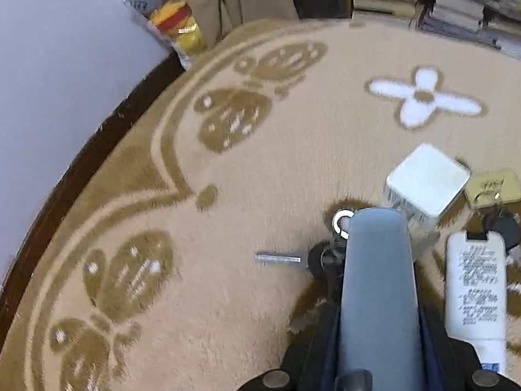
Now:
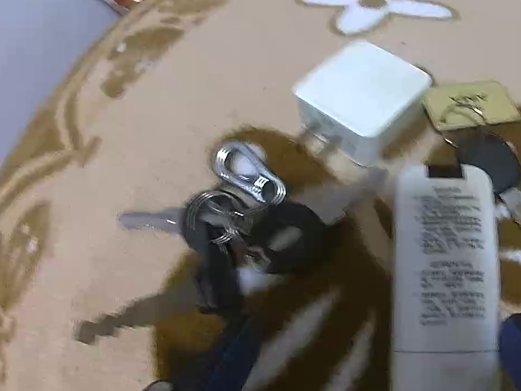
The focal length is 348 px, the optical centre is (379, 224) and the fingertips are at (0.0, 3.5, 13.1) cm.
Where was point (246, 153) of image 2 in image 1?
[353, 218]
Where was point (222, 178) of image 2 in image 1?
[338, 234]
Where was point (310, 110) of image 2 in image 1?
[396, 194]
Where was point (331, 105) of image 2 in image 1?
[410, 192]
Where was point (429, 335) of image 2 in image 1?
[466, 331]
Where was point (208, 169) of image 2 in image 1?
[323, 226]
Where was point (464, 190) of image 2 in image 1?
[487, 248]
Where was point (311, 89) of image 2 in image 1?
[396, 179]
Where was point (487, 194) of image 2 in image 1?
[501, 249]
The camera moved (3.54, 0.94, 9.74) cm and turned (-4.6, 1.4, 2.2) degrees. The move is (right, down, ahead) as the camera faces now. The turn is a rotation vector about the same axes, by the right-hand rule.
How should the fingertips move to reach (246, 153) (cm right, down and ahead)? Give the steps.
In image 1: (353, 218)
Lens distortion: too large to triangulate
Depth ≈ 15.1 cm
Right of the camera ≈ -6.2 cm
Down from the camera ≈ -3.3 cm
Offset = (right, down, depth) - fingertips = (-6.2, -3.3, 15.1) - (0.0, 3.5, 13.1) = (-6.2, -6.8, 2.0) cm
Would the fingertips close on that exact spot? no
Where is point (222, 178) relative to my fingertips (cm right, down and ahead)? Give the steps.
In image 1: (338, 234)
Lens distortion: too large to triangulate
Depth ≈ 14.9 cm
Right of the camera ≈ -7.3 cm
Down from the camera ≈ -2.2 cm
Offset = (right, down, depth) - fingertips = (-7.3, -2.2, 14.9) - (0.0, 3.5, 13.1) = (-7.3, -5.7, 1.8) cm
Would the fingertips close on that exact spot? no
